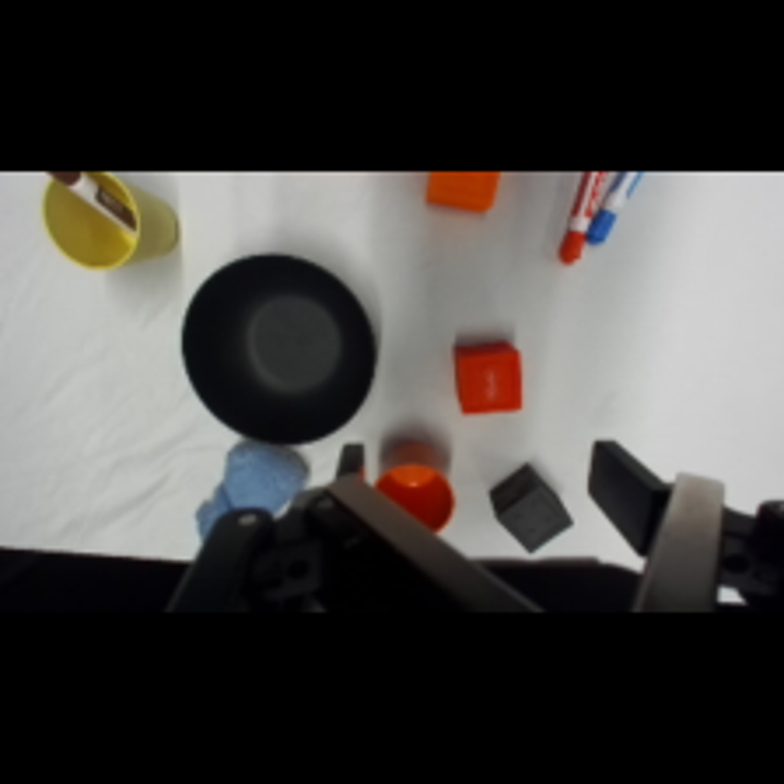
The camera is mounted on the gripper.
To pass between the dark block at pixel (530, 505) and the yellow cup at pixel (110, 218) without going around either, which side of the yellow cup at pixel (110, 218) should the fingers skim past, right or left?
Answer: right
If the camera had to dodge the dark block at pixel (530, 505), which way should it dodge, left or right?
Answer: left
